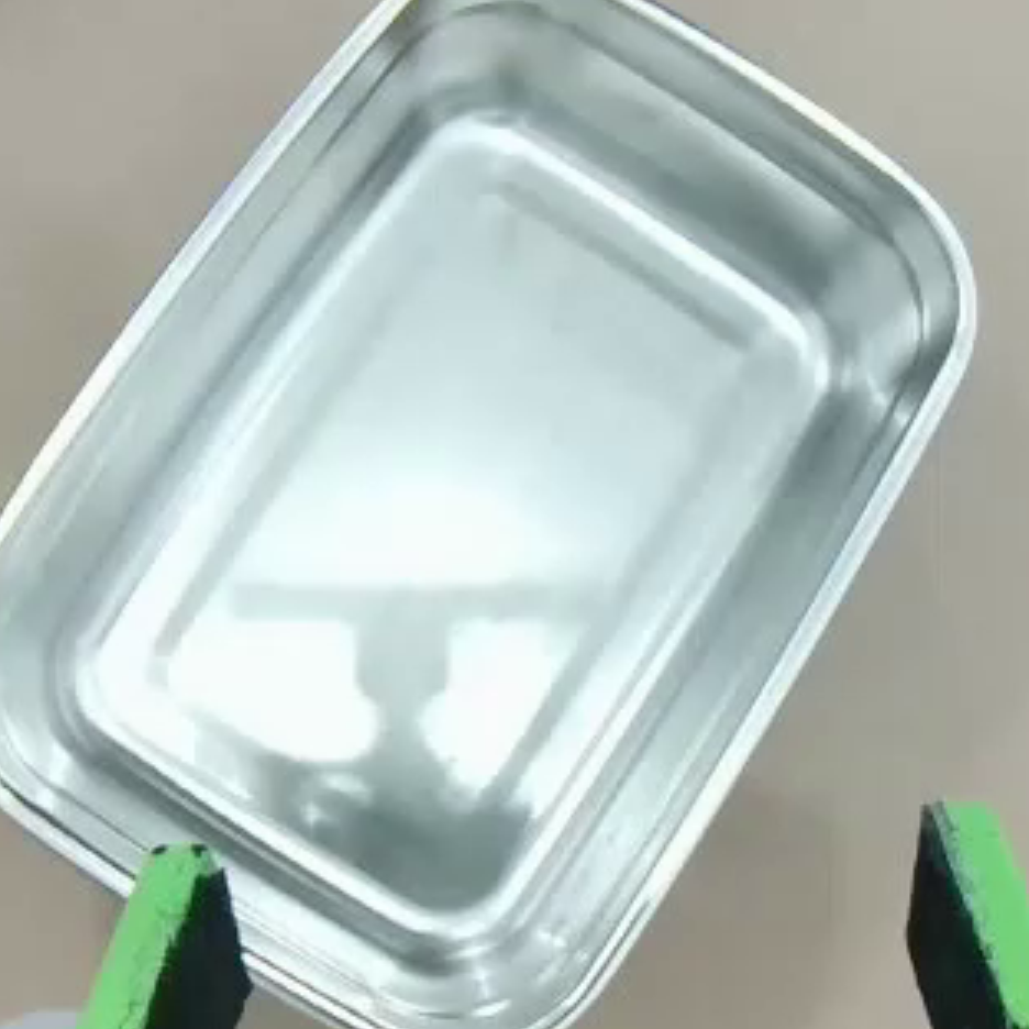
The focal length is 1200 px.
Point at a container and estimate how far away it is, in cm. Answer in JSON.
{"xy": [413, 575], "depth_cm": 25.0}
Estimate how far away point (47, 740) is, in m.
0.224
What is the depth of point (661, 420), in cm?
26.1
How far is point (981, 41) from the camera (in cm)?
28.2
